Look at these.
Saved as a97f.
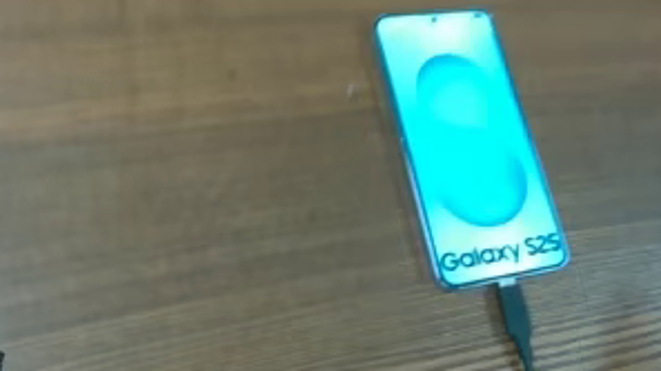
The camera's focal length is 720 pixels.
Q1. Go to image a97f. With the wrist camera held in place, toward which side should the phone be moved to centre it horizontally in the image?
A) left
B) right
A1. A

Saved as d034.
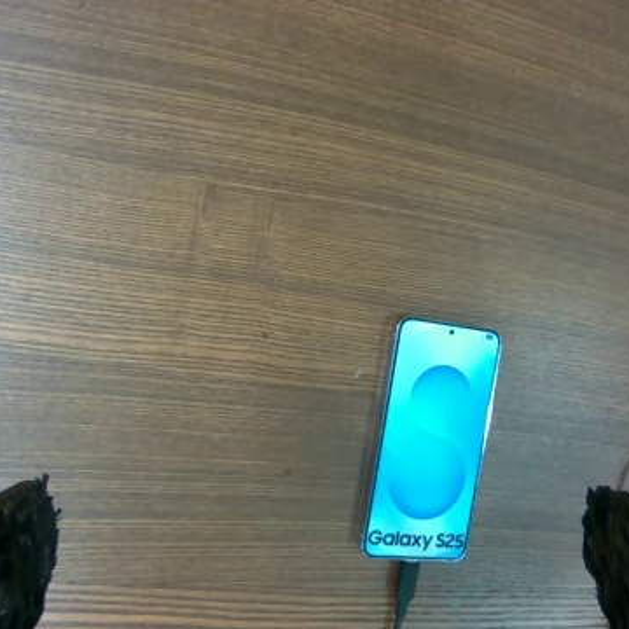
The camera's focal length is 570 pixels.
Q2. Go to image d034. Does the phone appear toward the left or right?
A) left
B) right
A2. B

